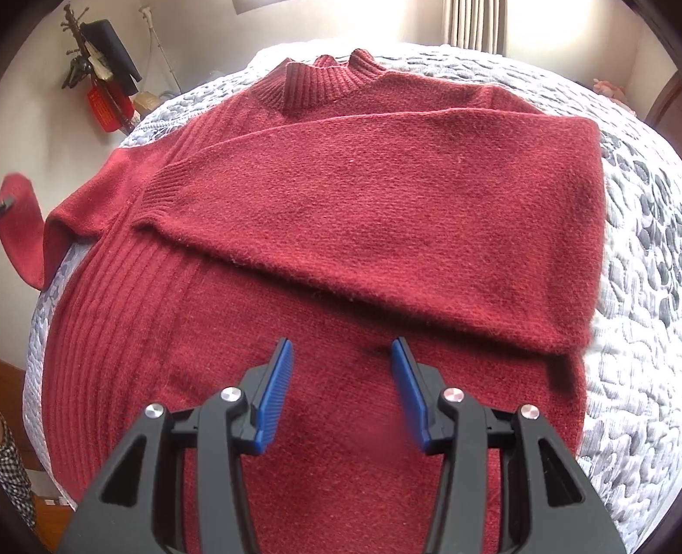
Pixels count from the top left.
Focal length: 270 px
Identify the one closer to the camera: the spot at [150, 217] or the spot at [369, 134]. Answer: The spot at [369, 134]
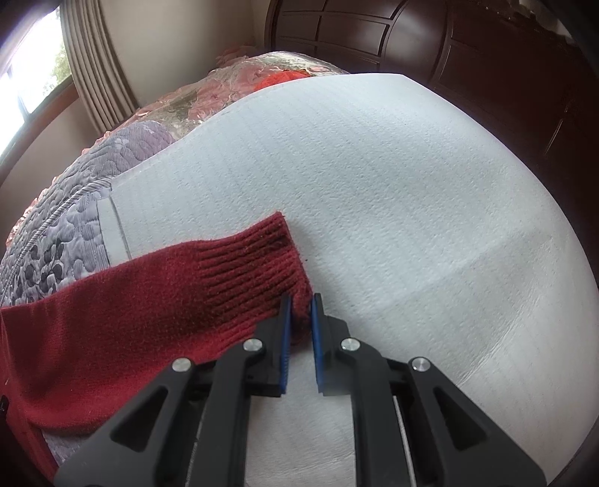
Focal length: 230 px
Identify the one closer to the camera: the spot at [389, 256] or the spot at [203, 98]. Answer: The spot at [389, 256]
